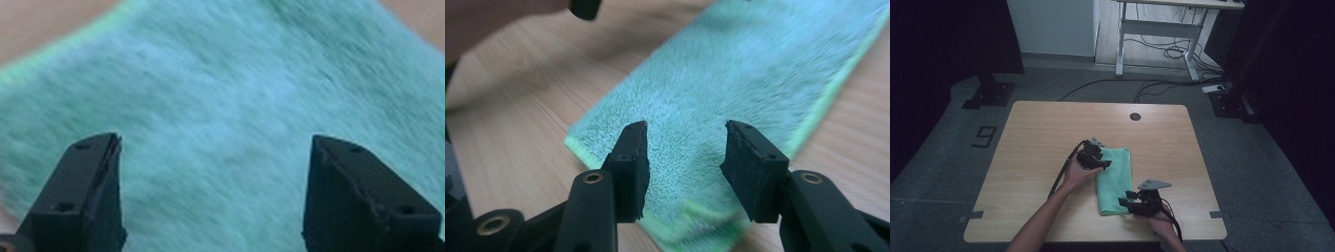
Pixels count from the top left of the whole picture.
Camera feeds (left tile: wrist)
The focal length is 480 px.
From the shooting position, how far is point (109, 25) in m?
0.16

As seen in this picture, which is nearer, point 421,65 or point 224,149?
point 224,149

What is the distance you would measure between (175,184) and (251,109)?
1.41 inches

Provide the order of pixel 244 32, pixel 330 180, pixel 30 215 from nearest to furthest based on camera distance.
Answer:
pixel 30 215, pixel 330 180, pixel 244 32

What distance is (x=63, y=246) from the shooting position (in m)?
0.07

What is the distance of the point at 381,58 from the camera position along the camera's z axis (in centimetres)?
16.0

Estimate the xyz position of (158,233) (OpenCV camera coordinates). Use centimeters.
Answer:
(-1.6, 2.6, 11.3)

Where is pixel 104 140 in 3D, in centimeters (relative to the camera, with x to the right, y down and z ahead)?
(-2.4, 0.3, 9.6)

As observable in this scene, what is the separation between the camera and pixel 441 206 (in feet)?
0.46

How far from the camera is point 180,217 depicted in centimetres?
11.6

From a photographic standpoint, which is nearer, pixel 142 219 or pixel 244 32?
pixel 142 219

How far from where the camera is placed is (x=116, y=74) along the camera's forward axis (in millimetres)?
137

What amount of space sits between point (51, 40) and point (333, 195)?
4.08 inches

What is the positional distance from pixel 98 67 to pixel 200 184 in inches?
1.83

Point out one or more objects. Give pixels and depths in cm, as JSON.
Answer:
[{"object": "cloth", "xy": [235, 116], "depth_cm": 13.9}]

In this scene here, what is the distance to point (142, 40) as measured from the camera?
15.3 centimetres

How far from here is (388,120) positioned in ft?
0.49

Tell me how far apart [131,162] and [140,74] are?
31 mm
